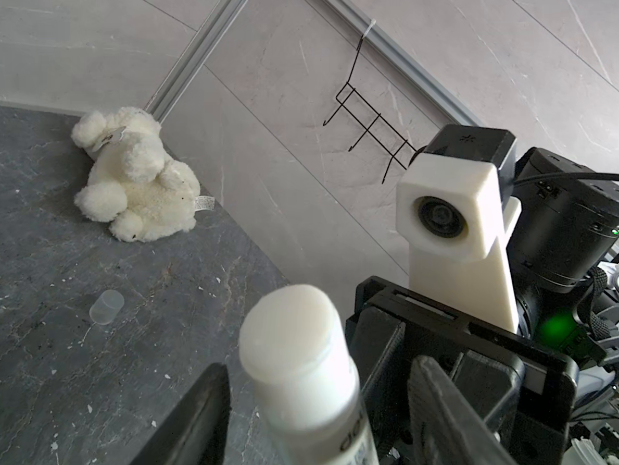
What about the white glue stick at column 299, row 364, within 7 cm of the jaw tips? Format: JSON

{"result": true}

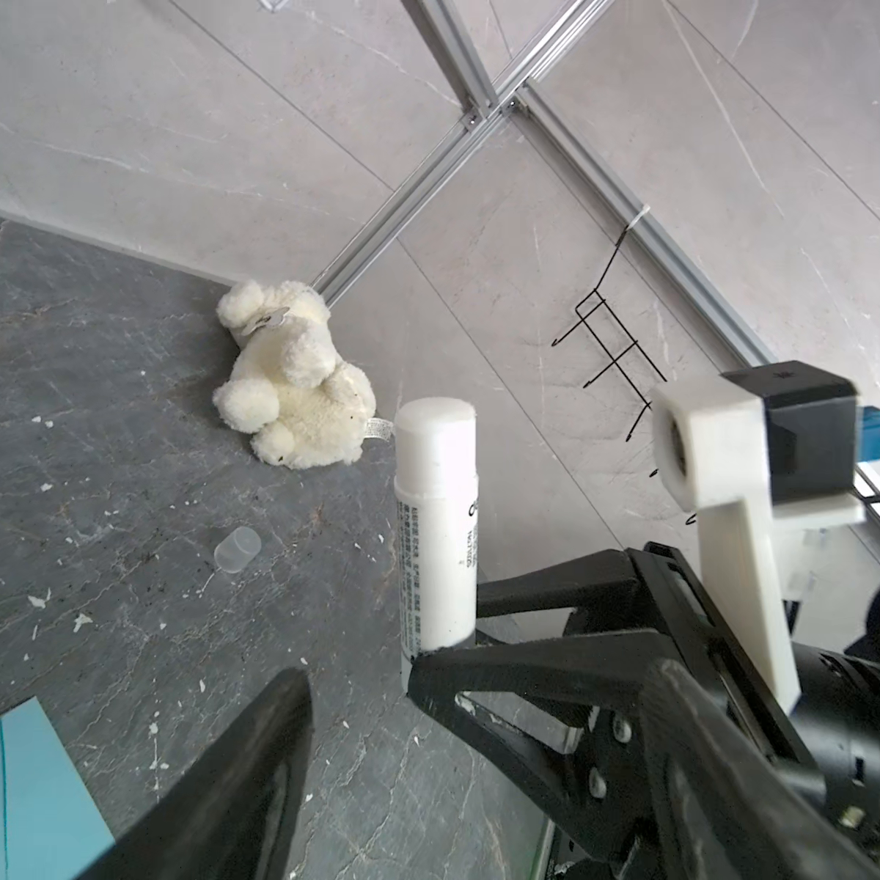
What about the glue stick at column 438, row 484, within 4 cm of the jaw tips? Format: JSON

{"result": false}

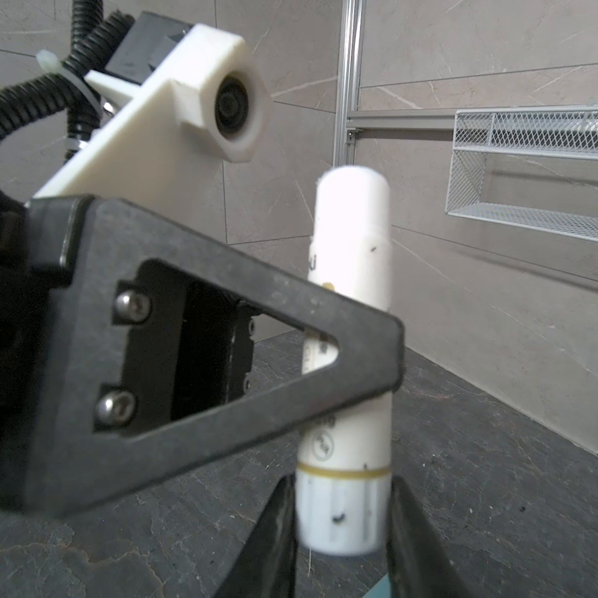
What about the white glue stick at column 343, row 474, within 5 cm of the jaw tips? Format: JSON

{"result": true}

